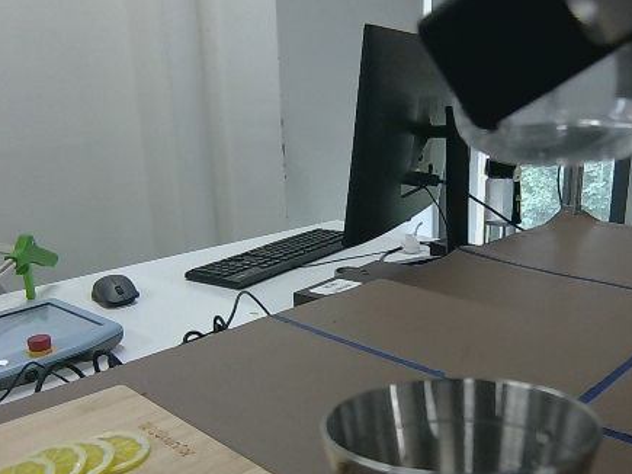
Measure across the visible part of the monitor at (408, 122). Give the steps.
Real size ≈ 31.7 cm
Opposite edges: (405, 222), (412, 34)
Apparent size = √((412 − 405)² + (222 − 34)²) = 188 px
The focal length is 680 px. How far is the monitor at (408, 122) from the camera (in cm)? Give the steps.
Distance = focal length × real size ÷ apparent size = 680 × 31.7 ÷ 188 = 114.7 cm
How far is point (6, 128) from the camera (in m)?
2.31
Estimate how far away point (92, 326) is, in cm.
100.6
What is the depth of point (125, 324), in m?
1.10
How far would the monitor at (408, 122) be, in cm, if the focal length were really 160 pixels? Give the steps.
Distance = focal length × real size ÷ apparent size = 160 × 31.7 ÷ 188 = 27.0 cm
